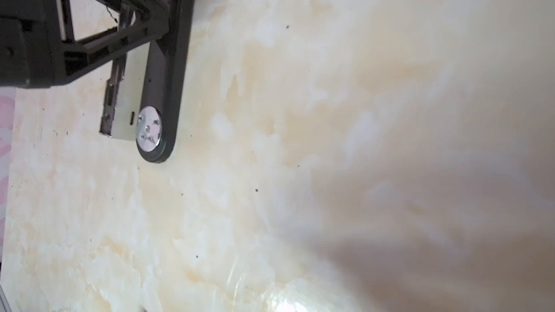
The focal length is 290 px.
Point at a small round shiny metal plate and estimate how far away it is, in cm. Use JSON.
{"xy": [148, 129], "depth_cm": 19.5}
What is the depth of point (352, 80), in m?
0.114
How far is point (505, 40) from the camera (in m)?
0.085
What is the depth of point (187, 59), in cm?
18.4
